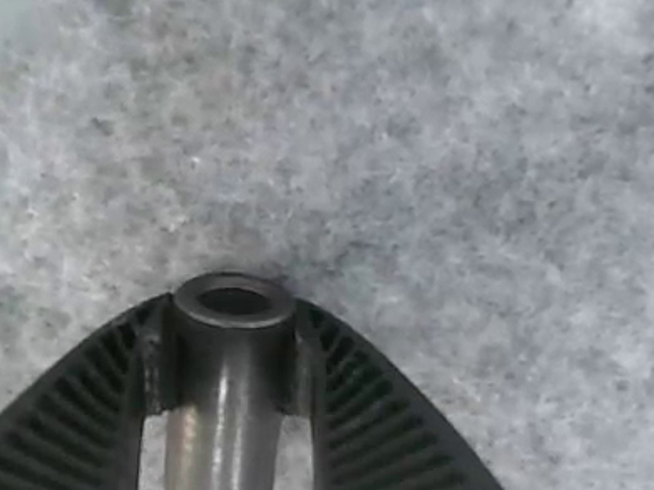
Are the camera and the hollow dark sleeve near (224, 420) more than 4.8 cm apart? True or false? true
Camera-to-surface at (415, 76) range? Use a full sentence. Measured from the camera, the surface at (415, 76) is 11.1 cm away.
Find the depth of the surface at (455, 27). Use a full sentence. Seen from the camera, the surface at (455, 27) lies at a depth of 10.9 cm.
